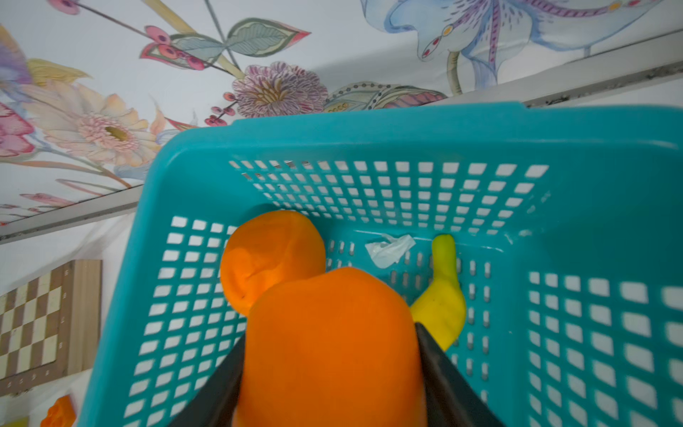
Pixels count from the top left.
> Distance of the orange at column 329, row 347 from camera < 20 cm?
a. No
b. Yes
b
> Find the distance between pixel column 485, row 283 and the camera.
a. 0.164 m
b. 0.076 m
a
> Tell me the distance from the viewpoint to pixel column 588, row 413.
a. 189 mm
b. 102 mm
b
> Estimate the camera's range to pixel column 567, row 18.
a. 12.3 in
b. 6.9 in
b
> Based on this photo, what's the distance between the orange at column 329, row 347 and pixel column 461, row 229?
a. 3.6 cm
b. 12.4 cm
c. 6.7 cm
b
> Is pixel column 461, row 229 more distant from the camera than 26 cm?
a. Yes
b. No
b
